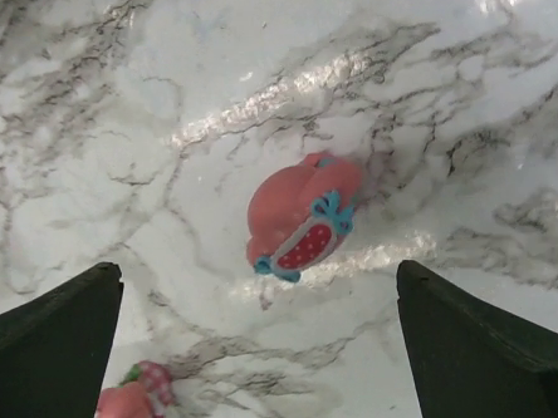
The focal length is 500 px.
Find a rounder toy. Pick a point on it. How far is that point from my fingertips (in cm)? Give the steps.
Where the fingertips would meet: at (257, 275), depth ~ 14.9 cm
Rounder toy: at (303, 207), depth ~ 17.8 cm
Ahead = object depth - fingertip depth = 17.8 - 14.9 = 2.9 cm
Right of the fingertips ~ 1.5 cm
Down from the fingertips ~ -2.0 cm
Total distance = sqrt(ahead**2 + right**2 + down**2) = sqrt(2.9**2 + 1.5**2 + (-2.0)**2) = 3.8 cm
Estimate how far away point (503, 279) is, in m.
0.210
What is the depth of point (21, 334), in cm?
9.2
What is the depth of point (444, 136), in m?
0.205
